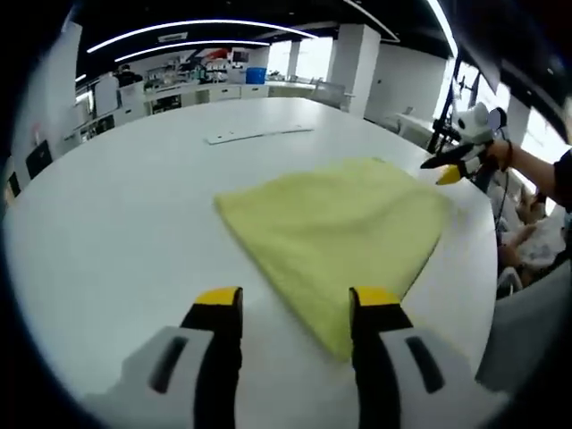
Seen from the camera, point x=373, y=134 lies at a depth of 23.4 inches.
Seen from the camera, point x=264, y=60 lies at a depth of 200.4 inches.
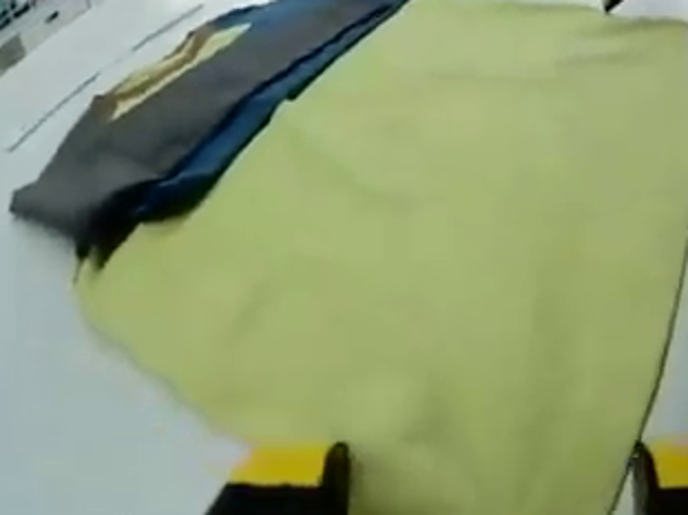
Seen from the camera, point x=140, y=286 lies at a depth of 7.7 inches.
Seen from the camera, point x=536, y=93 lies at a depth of 8.8 inches.
